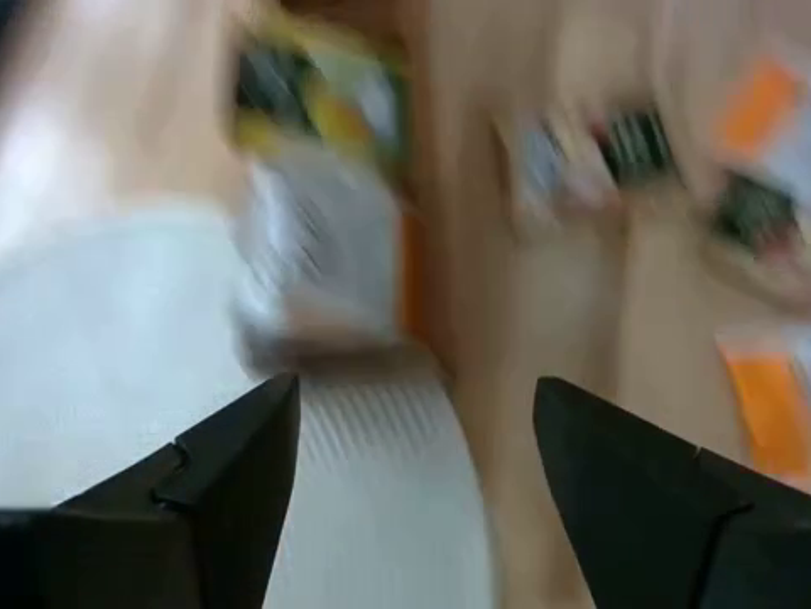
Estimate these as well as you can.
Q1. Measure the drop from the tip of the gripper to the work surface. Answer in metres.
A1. The tips are 0.135 metres up.

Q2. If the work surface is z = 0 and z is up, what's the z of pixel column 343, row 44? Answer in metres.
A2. Its height is 0.053 metres.

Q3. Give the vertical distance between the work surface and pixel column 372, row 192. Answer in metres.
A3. It's 0.056 metres up.

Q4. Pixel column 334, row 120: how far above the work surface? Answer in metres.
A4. It's 0.057 metres up.

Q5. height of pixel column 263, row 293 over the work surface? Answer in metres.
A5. It's 0.074 metres up.

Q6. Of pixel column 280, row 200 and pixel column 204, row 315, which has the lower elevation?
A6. It's pixel column 204, row 315.

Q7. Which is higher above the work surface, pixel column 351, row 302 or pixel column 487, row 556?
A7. It's pixel column 351, row 302.

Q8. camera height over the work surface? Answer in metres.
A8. It's 0.245 metres up.

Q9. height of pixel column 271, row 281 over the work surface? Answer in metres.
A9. Its height is 0.077 metres.

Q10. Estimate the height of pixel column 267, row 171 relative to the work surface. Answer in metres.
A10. Its height is 0.073 metres.

